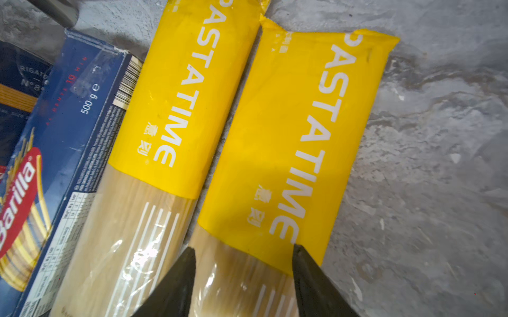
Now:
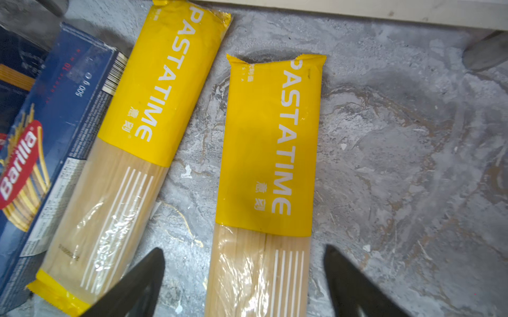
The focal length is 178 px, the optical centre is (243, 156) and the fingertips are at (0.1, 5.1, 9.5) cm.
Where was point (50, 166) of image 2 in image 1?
[52, 205]
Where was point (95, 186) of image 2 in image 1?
[105, 229]
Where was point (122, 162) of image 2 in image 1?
[138, 197]
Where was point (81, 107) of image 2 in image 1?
[87, 127]
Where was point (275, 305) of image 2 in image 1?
out of view
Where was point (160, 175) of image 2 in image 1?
[188, 211]
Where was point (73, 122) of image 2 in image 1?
[78, 147]
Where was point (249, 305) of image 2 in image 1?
out of view
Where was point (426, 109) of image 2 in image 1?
out of view
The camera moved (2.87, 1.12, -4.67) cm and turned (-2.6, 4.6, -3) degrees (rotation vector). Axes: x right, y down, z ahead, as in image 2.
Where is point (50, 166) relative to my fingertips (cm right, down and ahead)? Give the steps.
Match in image 1: (52, 205)
Lens distortion: small
Corrected for the turn = (52, 205) rotated by (2.6, -4.6, 3) degrees = (18, 189)
Shift in x = 18 − 50 = -32 px
Pixels from centre = 18 − 243 = -225 px
Depth = (focal length × move right − pixels from centre × move ahead) ÷ shift = (178 × 2.87 − (-225) × (-4.67)) ÷ (-32) = (510.86 − 1050.75) ÷ (-32) = -539.89 ÷ (-32) = 16.9 cm
Right of the camera = (x − centre x) × depth ÷ focal length = (50 − 243) × 16.9 ÷ 178 = -18.3 cm
Down from the camera = (y − centre y) × depth ÷ focal length = (166 − 156) × 16.9 ÷ 178 = 0.9 cm
From the fingertips = (right, down, depth) − fingertips = (-18.3, 0.9, 16.9) − (0.1, 5.1, 9.5) = (-18.4, -4.2, 7.4) cm
Would closing now pinch that exact spot? no
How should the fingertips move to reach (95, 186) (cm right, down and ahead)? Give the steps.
Match in image 1: (105, 229)
Lens distortion: small
Corrected for the turn = (105, 229) rotated by (2.6, -4.6, 3) degrees = (80, 216)
Shift in y = 216 − 186 = 30 px
Pixels from centre = 216 − 156 = 60 px
Depth = (focal length × move down − pixels from centre × move ahead) ÷ shift = (178 × 1.12 − 60 × (-4.67)) ÷ 30 = (199.36 − (-280.2)) ÷ 30 = 479.56 ÷ 30 = 16.0 cm
Right of the camera ≈ -13.3 cm
Down from the camera ≈ 2.5 cm
From the fingertips = (right, down, depth) − fingertips = (-13.3, 2.5, 16.0) − (0.1, 5.1, 9.5) = (-13.4, -2.6, 6.5) cm
Would closing now pinch that exact spot? no
